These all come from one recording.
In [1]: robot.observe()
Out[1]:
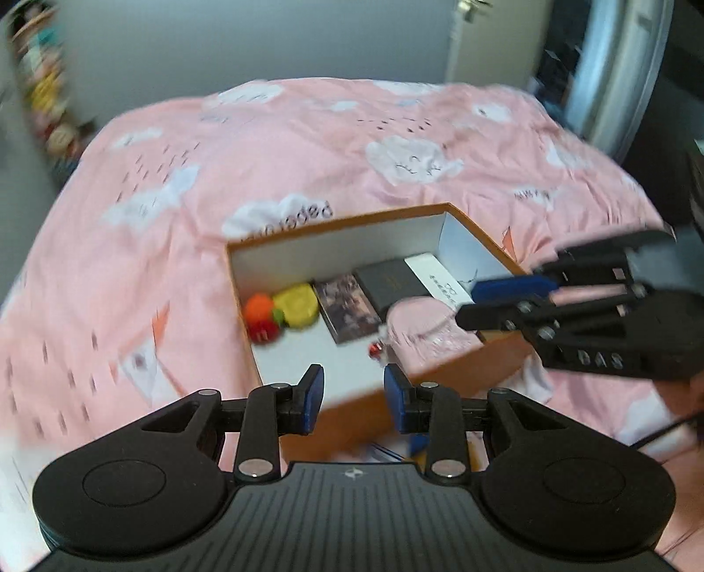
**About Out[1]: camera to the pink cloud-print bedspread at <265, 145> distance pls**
The camera is 19.9 inches from the pink cloud-print bedspread at <265, 145>.

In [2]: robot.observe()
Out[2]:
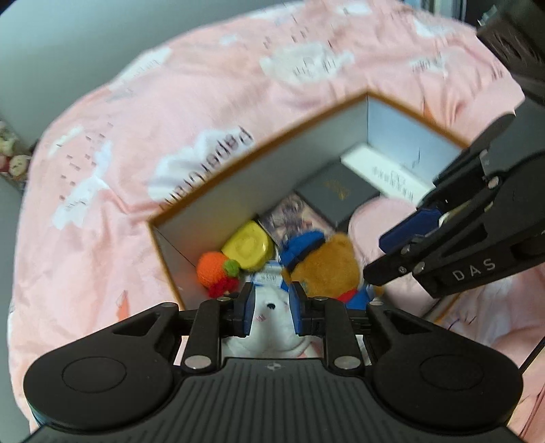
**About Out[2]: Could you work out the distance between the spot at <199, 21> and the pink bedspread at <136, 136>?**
Around 62.1 inches.

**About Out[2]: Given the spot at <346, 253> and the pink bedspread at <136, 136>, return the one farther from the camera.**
The pink bedspread at <136, 136>, it's more distant.

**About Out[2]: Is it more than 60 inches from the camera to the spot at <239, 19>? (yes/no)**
No.

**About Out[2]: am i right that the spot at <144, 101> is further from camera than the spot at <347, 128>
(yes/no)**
Yes.

